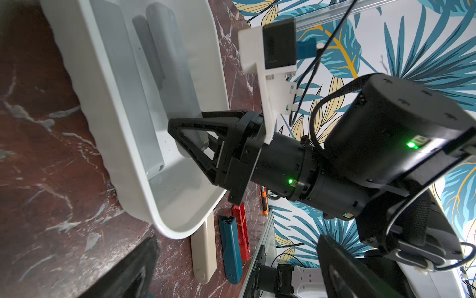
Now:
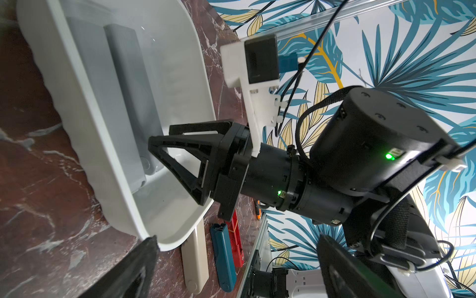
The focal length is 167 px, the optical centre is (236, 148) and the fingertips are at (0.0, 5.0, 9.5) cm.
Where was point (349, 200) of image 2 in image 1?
[363, 193]
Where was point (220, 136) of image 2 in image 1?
[236, 119]
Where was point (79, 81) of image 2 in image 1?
[101, 64]
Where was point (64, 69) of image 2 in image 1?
[84, 50]
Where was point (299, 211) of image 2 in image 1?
[310, 202]
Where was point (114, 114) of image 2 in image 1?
[134, 99]
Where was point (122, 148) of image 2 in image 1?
[140, 134]
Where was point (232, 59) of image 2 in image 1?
[250, 45]
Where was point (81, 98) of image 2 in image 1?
[102, 82]
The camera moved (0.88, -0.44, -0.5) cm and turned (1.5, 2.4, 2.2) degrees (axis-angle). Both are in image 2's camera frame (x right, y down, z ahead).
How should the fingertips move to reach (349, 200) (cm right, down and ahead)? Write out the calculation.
Match in image 1: (363, 193)
Lens distortion: small
Without the rotation = (363, 193) rotated by (-1.5, -2.4, -2.2) degrees = (355, 192)
Shift in y = 192 − 200 = -8 px, too small to triangulate
Depth ≈ 15.4 cm
Right of the camera ≈ 10.4 cm
Down from the camera ≈ 4.5 cm
From the fingertips = (right, down, depth) − fingertips = (10.4, 4.5, 15.4) − (0.0, 5.0, 9.5) = (10.4, -0.5, 5.9) cm
Between the fingers? no
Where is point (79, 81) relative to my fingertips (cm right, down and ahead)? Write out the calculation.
Match in image 1: (101, 64)
Lens distortion: small
Without the rotation = (101, 64) rotated by (-1.5, -2.4, -2.2) degrees = (88, 72)
Shift in x = 88 − 79 = 9 px, too small to triangulate
Depth ≈ 10.1 cm
Right of the camera ≈ -9.5 cm
Down from the camera ≈ -3.8 cm
From the fingertips = (right, down, depth) − fingertips = (-9.5, -3.8, 10.1) − (0.0, 5.0, 9.5) = (-9.5, -8.8, 0.6) cm
Between the fingers? no
